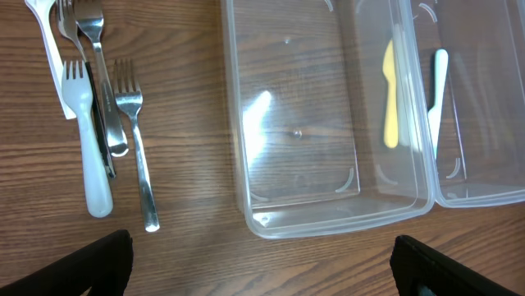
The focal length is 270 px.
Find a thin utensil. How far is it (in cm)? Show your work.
Pixel: (77, 93)
Edge pixels: (71, 62), (102, 217)
Size in pixels = sqrt((102 - 71)**2 + (217 - 62)**2) = 158 px
True size ~ 15.8 cm
Distance = focal length * true size / size in pixels = 270 * 15.8 / 158 = 27.0 cm
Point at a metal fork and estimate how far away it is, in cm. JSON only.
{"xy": [66, 20], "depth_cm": 26.7}
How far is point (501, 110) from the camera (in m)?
0.435
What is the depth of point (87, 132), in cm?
26.1
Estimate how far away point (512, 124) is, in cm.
43.8
